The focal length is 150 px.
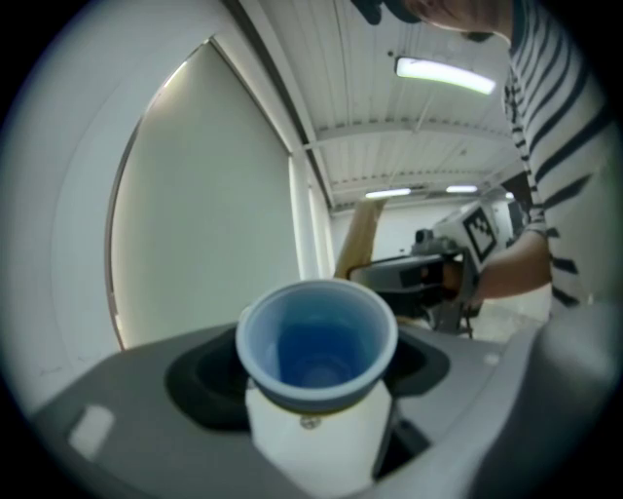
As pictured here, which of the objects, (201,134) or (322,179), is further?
(322,179)

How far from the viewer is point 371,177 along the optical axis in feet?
9.807

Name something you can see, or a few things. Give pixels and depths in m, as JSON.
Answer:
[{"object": "blue cup", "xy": [317, 340], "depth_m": 0.108}]

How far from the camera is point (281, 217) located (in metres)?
1.285

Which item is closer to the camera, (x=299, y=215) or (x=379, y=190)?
(x=299, y=215)

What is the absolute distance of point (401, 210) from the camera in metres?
3.949

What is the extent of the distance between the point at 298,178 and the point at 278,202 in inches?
23.99

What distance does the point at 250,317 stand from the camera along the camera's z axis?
83 millimetres

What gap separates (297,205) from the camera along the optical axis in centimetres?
163.5

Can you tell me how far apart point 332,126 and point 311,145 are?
0.395 m

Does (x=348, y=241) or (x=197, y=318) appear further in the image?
(x=197, y=318)

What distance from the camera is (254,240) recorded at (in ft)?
2.750

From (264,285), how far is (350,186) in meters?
3.021

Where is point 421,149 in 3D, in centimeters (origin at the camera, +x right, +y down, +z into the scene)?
(195.5, -181.7, 194.6)

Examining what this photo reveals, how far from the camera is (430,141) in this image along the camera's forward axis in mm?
1719

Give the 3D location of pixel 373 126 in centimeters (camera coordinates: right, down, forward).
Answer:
(79.2, -162.9, 148.9)

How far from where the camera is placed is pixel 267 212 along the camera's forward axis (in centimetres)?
103.2

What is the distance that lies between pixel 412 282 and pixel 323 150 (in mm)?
2522
